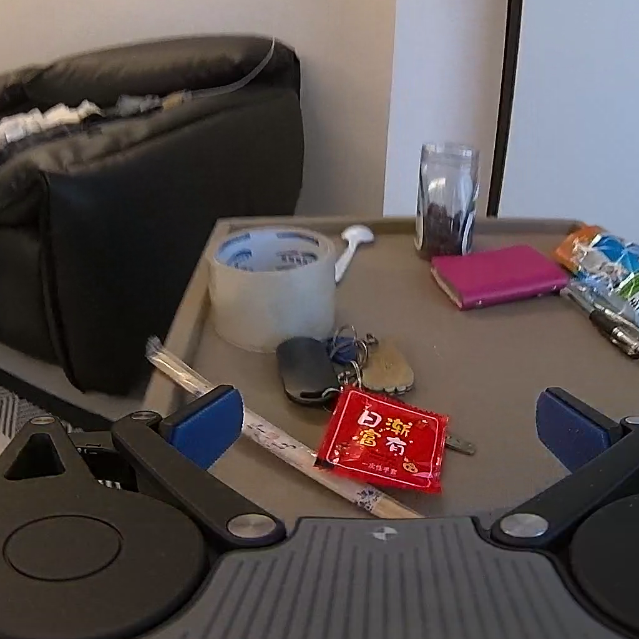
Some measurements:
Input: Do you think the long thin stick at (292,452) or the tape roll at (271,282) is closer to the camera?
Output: The nearer one is the long thin stick.
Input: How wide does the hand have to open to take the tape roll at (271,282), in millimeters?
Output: Somewhere near 84 mm.
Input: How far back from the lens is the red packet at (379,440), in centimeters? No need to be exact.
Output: Approximately 21 cm.
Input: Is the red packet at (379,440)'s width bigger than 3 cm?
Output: Yes.
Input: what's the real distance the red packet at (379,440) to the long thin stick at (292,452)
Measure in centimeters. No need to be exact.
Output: My estimate is 4 cm.
